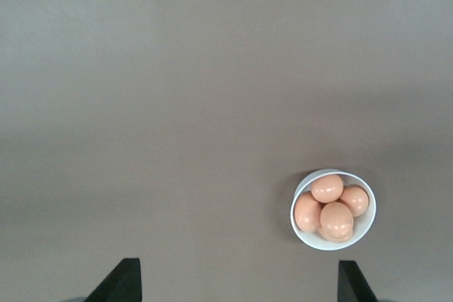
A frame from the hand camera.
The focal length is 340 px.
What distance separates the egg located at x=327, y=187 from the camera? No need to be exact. Maybe 0.44 m.
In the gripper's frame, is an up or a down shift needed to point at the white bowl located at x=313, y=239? It's down.
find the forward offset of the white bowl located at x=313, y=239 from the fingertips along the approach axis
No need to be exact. Something like 0.29 m.
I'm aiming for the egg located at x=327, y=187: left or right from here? It's right for the egg located at x=327, y=187.
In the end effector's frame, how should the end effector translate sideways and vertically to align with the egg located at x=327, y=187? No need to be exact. Shift 0.10 m right and 0.03 m down.
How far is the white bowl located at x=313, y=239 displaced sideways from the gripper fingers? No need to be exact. About 0.08 m right, I think.
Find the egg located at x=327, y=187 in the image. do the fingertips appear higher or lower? The fingertips are lower in the image.
